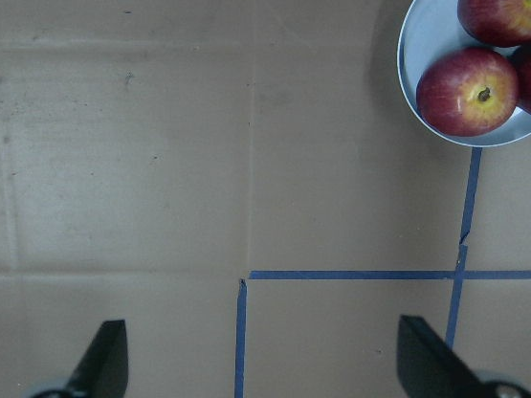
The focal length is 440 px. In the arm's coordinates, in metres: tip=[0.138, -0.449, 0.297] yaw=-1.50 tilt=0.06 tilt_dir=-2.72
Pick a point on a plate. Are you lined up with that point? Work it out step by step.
Plate: pixel (431, 33)
Spot straight below the gripper: (235, 180)
Error right in the image ≈ 0.191 m
Error up in the image ≈ 0.139 m
Image right, in the arm's axes = (cos(yaw), sin(yaw)) = (cos(-1.50), sin(-1.50)) = (0.071, -0.997)
Image up, in the arm's axes = (-sin(yaw), cos(yaw)) = (0.997, 0.071)
Move = error right × image right + error up × image up = 0.191 × (0.071, -0.997) + 0.139 × (0.997, 0.071) = (0.152, -0.181) m
New position = tip + move = (0.138, -0.449) + (0.152, -0.181) = (0.290, -0.630) m
Distance to move = √(0.152² + (-0.181)²) = 0.236 m
Lined up (within 0.02 m)? 0.236 ≥ 0.02, so no
